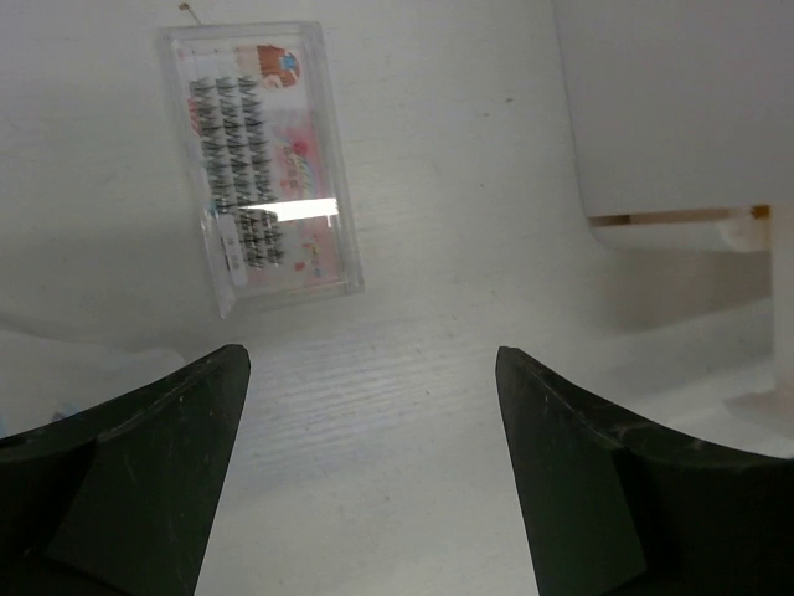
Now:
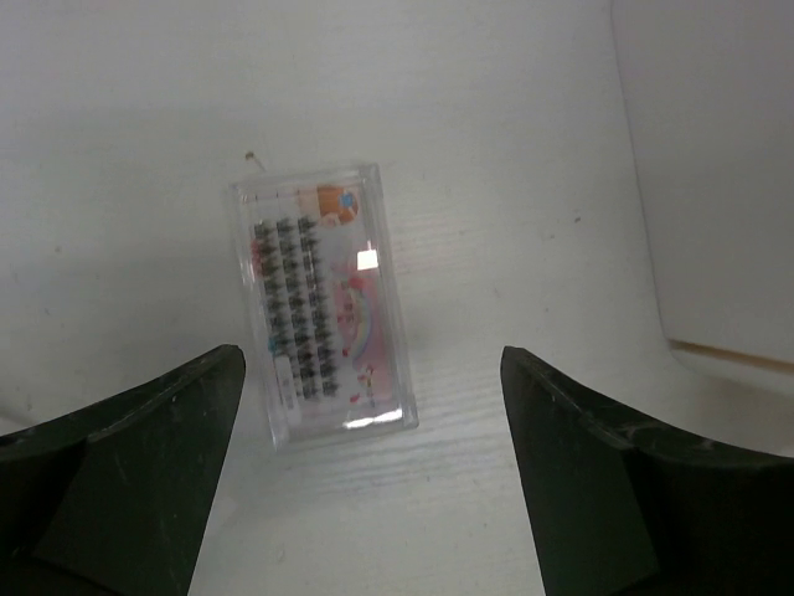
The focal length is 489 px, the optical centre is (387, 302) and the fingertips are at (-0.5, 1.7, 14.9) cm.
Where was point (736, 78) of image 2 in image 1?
out of view
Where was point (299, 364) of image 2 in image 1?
[243, 229]
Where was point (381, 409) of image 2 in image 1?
[326, 277]
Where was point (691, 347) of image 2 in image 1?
[610, 220]
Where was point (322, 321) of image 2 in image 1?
[266, 186]
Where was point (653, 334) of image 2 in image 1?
[573, 214]
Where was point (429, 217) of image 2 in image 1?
[372, 86]
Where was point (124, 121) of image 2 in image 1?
out of view
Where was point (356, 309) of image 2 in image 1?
[300, 176]
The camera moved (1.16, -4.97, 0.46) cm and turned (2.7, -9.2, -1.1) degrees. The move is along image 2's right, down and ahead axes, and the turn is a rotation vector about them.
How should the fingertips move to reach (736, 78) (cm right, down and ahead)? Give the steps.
Match in image 1: out of view, so can't triangulate
Estimated depth ≈ 17.1 cm
Right of the camera ≈ 12.4 cm
Down from the camera ≈ -7.9 cm
From the fingertips = (right, down, depth) - fingertips = (12.4, -7.9, 17.1) - (-0.5, 1.7, 14.9) = (12.9, -9.6, 2.2) cm
Between the fingers? no
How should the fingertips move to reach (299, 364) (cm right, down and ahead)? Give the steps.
Match in image 1: (243, 229)
Lens distortion: small
Corrected for the turn = (243, 229) rotated by (-2.7, 9.2, 1.1) degrees = (327, 253)
Parallax in y = 253 - 364 = -111 px
Pixels from centre = 253 - 302 = -49 px
Depth = (focal length * move down - pixels from centre * move ahead) / parallax = (489 * (-4.97) - (-49) * 0.46) / (-111) = (-2430.33 - (-22.54)) / (-111) = -2407.79 / (-111) = 21.7 cm
Right of the camera = (x - centre x) * depth / focal length = (299 - 387) * 21.7 / 489 = -3.9 cm
Down from the camera = (y - centre y) * depth / focal length = (364 - 302) * 21.7 / 489 = 2.8 cm
From the fingertips = (right, down, depth) - fingertips = (-3.9, 2.8, 21.7) - (-0.5, 1.7, 14.9) = (-3.4, 1.1, 6.8) cm
Between the fingers? no
